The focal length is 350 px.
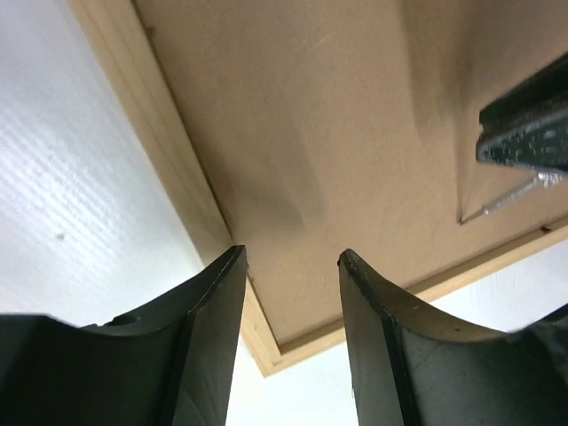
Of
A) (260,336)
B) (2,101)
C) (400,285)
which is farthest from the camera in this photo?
(400,285)

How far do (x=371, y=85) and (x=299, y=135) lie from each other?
0.113 feet

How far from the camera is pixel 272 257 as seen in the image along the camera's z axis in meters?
0.173

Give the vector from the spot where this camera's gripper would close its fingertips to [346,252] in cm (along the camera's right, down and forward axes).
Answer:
(2.2, -0.4, -1.0)

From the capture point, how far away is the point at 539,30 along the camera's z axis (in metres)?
0.153

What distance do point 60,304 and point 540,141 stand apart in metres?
0.204

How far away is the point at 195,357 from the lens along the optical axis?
7.7cm

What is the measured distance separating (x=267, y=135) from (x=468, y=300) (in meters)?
0.222

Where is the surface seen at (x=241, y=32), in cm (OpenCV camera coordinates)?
(-1.5, -6.0, 11.4)

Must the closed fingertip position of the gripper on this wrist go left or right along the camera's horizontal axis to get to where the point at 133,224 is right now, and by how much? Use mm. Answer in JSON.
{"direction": "left", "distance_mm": 66}

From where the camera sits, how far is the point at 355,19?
0.405 ft

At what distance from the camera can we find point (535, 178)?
0.207 meters

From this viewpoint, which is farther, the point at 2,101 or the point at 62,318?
the point at 62,318

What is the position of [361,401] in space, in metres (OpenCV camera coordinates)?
(0.021, 0.055, 0.101)

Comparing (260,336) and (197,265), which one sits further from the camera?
(260,336)

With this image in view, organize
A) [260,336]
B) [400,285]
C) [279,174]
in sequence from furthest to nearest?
[400,285], [260,336], [279,174]

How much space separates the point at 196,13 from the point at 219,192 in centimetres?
6.5

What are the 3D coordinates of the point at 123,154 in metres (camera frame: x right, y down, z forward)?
(-0.061, -0.022, 0.129)

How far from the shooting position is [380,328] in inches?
3.09

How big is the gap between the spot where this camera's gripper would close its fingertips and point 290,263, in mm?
31

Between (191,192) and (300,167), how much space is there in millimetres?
47

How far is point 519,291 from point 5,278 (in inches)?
13.72

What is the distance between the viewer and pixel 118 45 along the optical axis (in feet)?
0.338

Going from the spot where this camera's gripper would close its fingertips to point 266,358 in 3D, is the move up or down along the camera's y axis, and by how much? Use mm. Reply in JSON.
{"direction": "down", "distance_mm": 68}

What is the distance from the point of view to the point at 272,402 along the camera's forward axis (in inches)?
9.99

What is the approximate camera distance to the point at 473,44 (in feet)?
0.479

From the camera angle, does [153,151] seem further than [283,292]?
No
